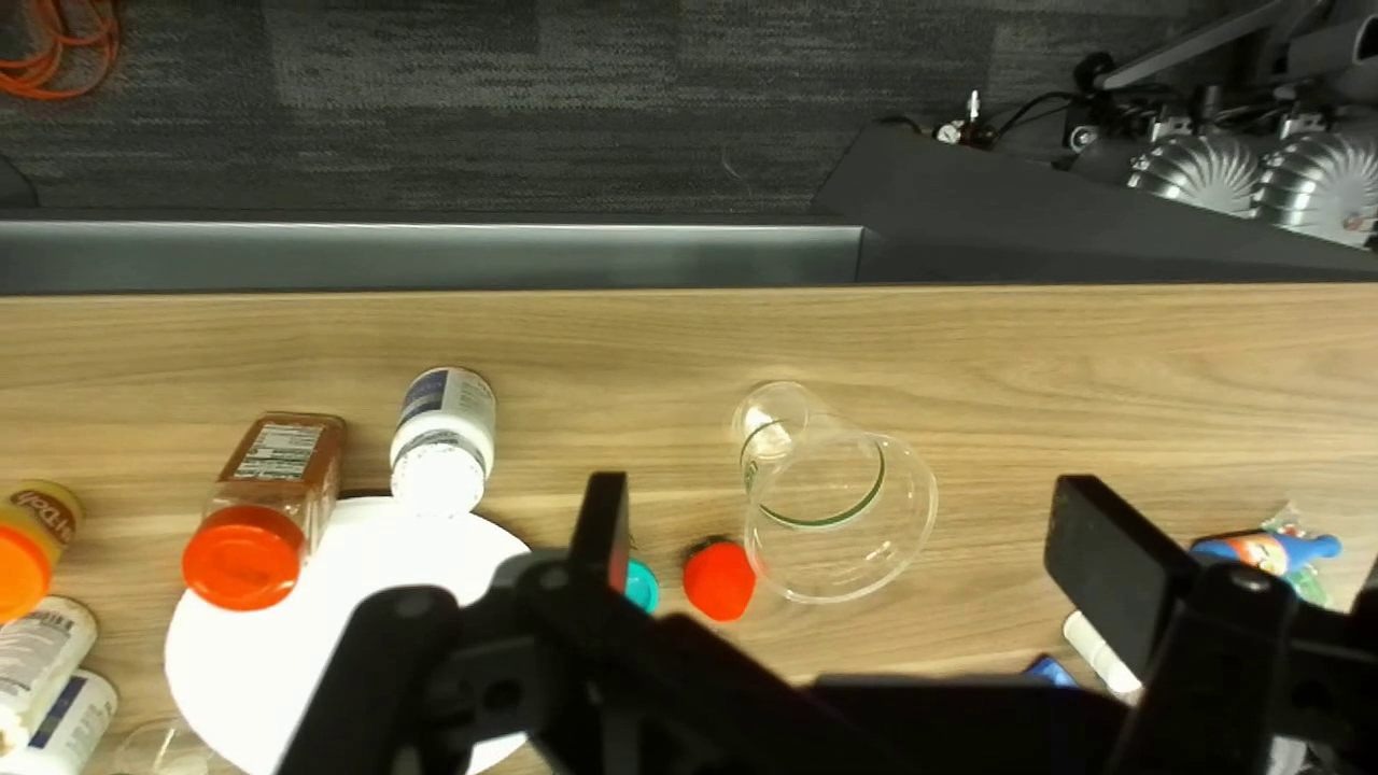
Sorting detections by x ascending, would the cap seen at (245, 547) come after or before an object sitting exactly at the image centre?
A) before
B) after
A
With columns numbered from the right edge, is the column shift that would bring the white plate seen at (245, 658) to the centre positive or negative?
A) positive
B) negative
B
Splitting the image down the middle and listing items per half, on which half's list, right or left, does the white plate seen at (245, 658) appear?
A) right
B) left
B
